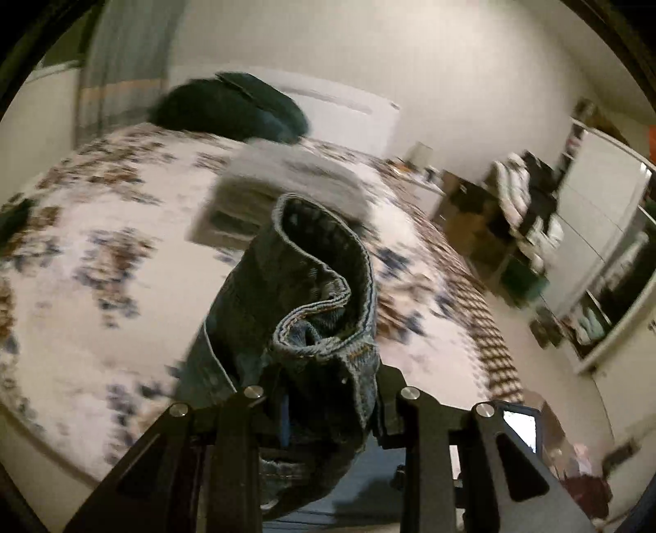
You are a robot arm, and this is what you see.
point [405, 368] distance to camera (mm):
358
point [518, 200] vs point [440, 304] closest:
point [440, 304]
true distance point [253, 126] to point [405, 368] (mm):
1179
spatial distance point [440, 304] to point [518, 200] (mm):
1430
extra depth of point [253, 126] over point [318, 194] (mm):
560
